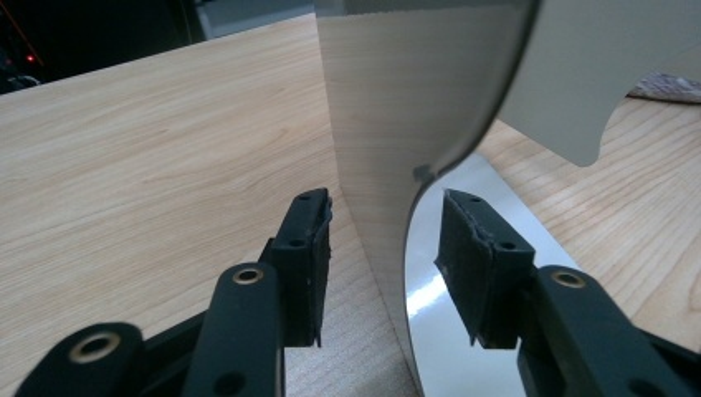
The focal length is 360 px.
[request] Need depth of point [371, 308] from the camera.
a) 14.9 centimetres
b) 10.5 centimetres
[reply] a
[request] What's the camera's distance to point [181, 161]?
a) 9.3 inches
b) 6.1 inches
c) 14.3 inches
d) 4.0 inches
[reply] a
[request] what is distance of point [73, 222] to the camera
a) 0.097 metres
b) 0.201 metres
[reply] b
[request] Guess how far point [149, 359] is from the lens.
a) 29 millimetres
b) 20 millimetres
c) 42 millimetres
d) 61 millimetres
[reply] d
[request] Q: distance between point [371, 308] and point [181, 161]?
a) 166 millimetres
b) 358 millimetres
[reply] a
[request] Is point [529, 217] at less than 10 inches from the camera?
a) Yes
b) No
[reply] a
